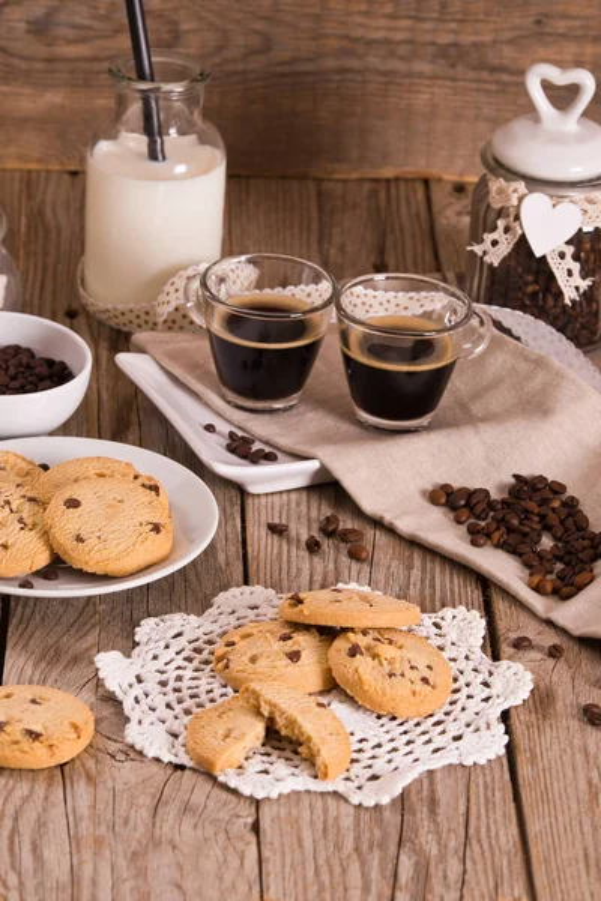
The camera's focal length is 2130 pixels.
Q: Can you estimate how long the chocolate chip cookie located at x=347, y=608 is (cm)?
A: 6.0 cm
Q: Does the glass espresso cup located at x=404, y=346 measure less than 4 cm from side to side? Answer yes or no.
A: no
Q: Give me the width of the glass milk bottle, please. Measure in cm.
A: 7.5 cm
Q: Length of the glass milk bottle (longest side) (cm)?
A: 13.8 cm
Q: Figure out the length of the white crochet doily located at x=373, y=736. Measure in cm.
A: 17.1 cm
